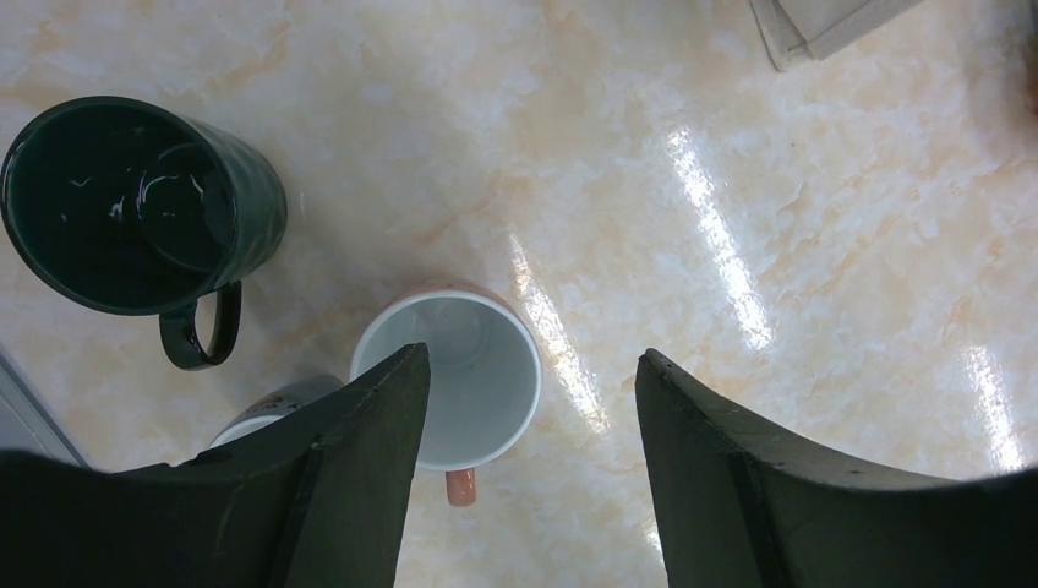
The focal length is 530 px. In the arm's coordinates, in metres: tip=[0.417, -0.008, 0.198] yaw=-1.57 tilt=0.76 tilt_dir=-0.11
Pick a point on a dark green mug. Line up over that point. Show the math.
Dark green mug: pixel (146, 208)
Going straight down, the gripper lands at: (510, 318)
Error right in the image ≈ -0.191 m
Error up in the image ≈ 0.049 m
Image right, in the arm's axes = (cos(yaw), sin(yaw)) = (cos(-1.57), sin(-1.57)) = (0.001, -1.000)
Image up, in the arm's axes = (-sin(yaw), cos(yaw)) = (1.000, 0.001)
Move = error right × image right + error up × image up = -0.191 × (0.001, -1.000) + 0.049 × (1.000, 0.001) = (0.049, 0.191) m
Target = tip + move = (0.417, -0.008) + (0.049, 0.191) = (0.466, 0.183) m
Length of the move = √(0.049² + 0.191²) = 0.197 m
Lined up before the move (within 0.02 m)? 0.197 ≥ 0.02, so no
